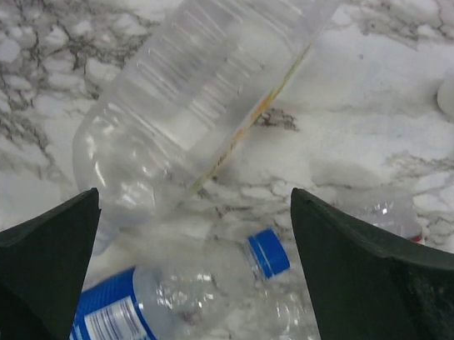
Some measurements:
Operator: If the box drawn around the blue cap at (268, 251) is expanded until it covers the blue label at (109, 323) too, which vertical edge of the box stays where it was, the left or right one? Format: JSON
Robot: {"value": "right"}
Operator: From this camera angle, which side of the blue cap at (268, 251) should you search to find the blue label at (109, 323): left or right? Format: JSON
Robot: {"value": "left"}
